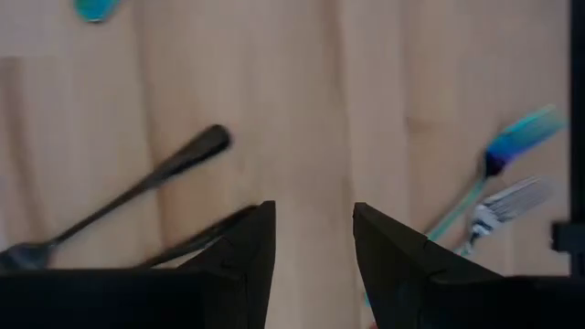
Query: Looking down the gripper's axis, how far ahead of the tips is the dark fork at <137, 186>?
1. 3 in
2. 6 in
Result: 1
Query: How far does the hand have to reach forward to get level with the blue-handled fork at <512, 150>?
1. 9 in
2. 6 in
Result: 2
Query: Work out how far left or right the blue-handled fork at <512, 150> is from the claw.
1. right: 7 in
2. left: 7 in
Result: 1
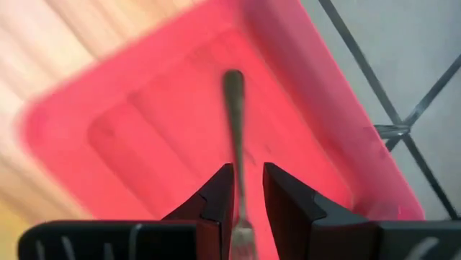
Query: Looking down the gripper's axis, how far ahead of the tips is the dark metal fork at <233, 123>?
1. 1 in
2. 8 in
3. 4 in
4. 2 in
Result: 3
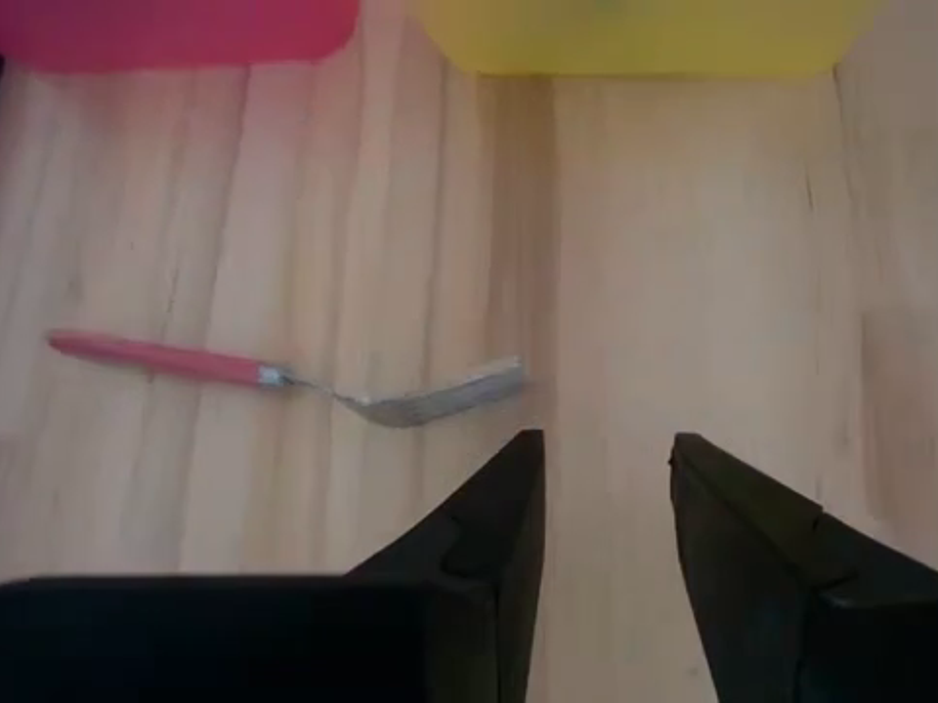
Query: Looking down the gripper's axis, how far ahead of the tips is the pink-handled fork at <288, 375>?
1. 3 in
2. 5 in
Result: 2
